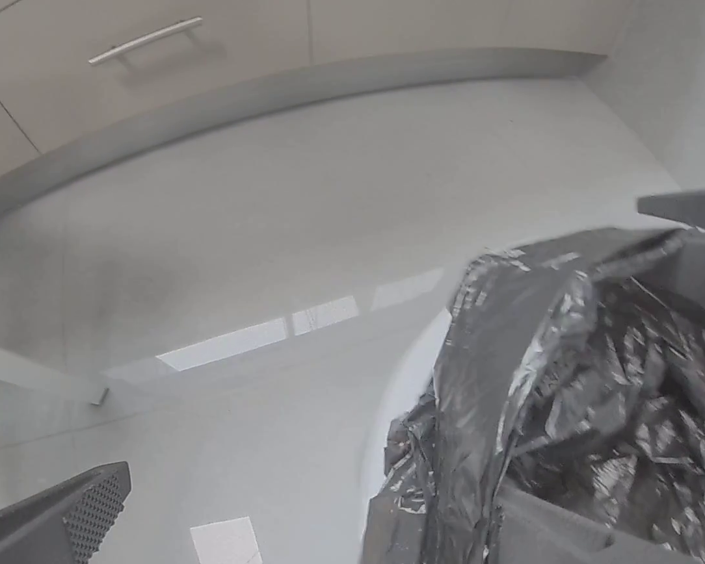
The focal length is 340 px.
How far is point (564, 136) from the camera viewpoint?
0.647 m

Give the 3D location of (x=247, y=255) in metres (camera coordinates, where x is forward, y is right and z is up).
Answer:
(0.442, -0.141, 0.037)

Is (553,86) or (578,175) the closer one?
(578,175)

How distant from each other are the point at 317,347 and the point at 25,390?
1.378ft

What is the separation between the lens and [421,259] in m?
0.466

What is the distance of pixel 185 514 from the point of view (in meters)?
0.285

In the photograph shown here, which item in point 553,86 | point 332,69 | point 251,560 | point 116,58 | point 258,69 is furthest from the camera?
point 553,86

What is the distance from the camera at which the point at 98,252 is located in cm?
42.3

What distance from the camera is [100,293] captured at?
39.3 centimetres

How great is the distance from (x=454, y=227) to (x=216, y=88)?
1.346 ft

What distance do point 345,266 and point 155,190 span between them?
0.341 metres

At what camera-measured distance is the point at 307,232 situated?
1.535 feet

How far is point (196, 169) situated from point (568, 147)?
71.9cm

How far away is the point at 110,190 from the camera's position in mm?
479

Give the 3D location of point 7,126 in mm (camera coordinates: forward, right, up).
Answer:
(297, -473, 242)

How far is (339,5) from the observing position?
41.2cm

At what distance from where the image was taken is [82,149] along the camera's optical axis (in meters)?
0.452

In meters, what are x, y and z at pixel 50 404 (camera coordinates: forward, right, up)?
(0.312, -0.393, -0.161)

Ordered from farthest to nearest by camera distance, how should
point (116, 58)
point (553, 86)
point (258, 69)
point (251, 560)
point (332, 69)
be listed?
point (553, 86) > point (332, 69) > point (258, 69) > point (116, 58) > point (251, 560)

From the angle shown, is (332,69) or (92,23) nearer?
(92,23)

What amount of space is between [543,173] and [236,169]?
53.9cm

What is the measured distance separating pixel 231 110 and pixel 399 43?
31.1 cm

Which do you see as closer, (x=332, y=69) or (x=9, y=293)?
(x=9, y=293)
